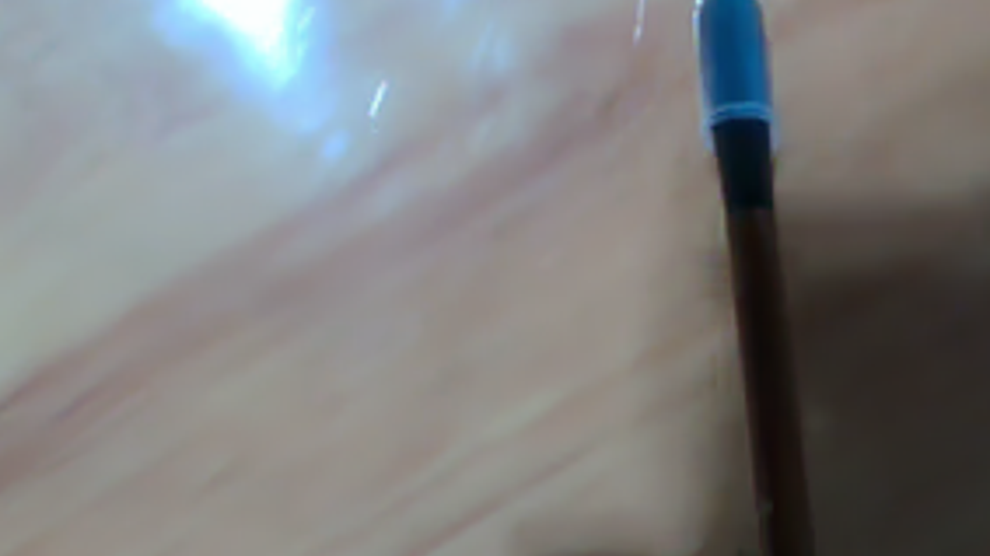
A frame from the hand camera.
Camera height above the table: 324 mm
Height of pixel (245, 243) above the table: 0 mm
